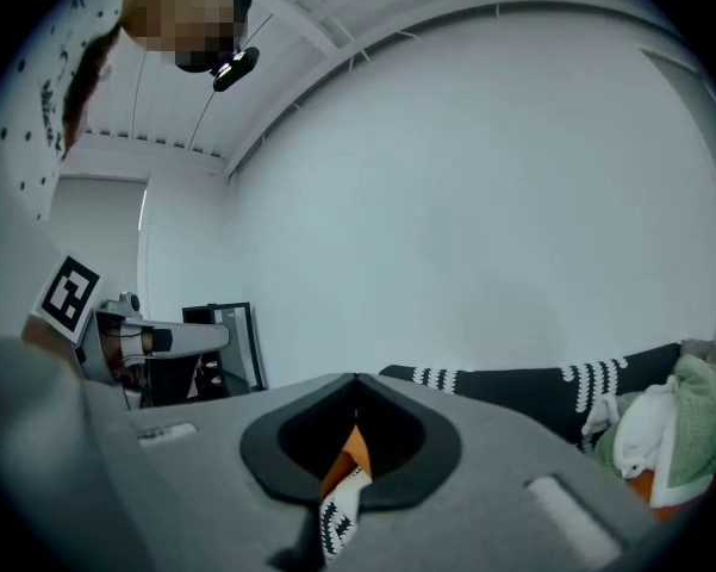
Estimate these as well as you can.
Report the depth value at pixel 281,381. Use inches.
54.1 inches.

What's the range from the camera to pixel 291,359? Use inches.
49.5 inches.

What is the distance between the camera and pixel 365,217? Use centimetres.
86.3 centimetres.

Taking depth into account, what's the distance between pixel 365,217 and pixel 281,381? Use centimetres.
144.4 centimetres.

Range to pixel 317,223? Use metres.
1.044 metres.

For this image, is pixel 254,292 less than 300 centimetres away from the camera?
Yes.

